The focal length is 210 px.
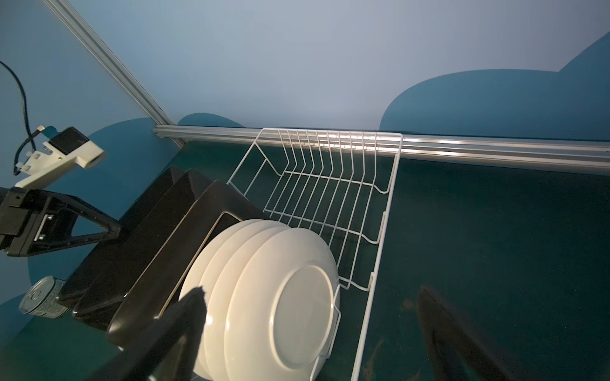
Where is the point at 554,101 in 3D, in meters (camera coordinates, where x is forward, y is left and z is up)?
(0.328, -0.381, 0.102)

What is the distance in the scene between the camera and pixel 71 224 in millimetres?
258

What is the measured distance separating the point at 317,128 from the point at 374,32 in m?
0.248

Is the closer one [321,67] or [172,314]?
[172,314]

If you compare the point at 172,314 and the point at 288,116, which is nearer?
the point at 172,314

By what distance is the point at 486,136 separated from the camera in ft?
1.334

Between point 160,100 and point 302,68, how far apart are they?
59.1 centimetres

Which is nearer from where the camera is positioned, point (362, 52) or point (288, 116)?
point (362, 52)

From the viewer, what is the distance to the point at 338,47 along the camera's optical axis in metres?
0.392

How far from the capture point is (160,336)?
2.67 inches

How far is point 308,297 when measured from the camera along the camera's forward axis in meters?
0.281

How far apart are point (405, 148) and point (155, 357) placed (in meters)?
0.445

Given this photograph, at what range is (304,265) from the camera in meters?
0.285

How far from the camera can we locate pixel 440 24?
313 mm

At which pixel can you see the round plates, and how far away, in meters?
(283, 297), 0.255 meters

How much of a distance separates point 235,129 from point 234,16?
0.924ft

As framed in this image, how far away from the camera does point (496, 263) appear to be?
13.07 inches

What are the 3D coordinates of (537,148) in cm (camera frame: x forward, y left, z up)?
(33.7, -36.4, 3.5)
